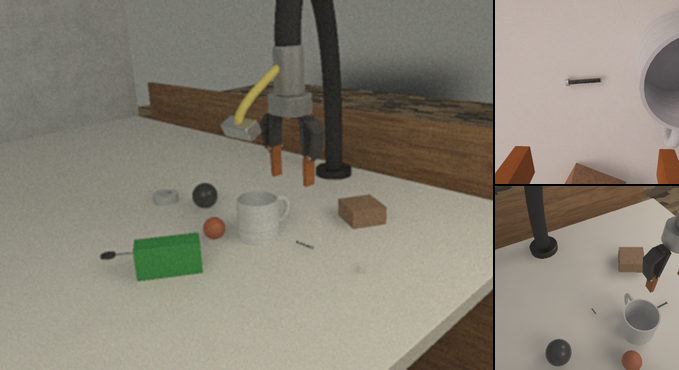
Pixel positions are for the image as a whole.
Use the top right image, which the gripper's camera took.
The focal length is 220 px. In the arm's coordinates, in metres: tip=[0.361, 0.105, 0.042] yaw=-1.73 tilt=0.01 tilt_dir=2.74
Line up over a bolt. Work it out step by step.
Bolt: pixel (582, 81)
Where the gripper would land: (608, 78)
Offset right in the image ≈ -0.026 m
Offset up in the image ≈ -0.001 m
Image right, in the arm's axes = (cos(yaw), sin(yaw)) = (cos(-1.73), sin(-1.73)) = (-0.159, -0.987)
Image up, in the arm's axes = (-sin(yaw), cos(yaw)) = (0.987, -0.159)
Move = offset right × image right + offset up × image up = -0.026 × (-0.159, -0.987) + (-0.001) × (0.987, -0.159) = (0.003, 0.026) m
New position = tip + move = (0.361, 0.105) + (0.003, 0.026) = (0.364, 0.131) m
Distance to move = √(0.003² + 0.026²) = 0.026 m
Already lined up (within 0.02 m)? 0.026 ≥ 0.02, so no
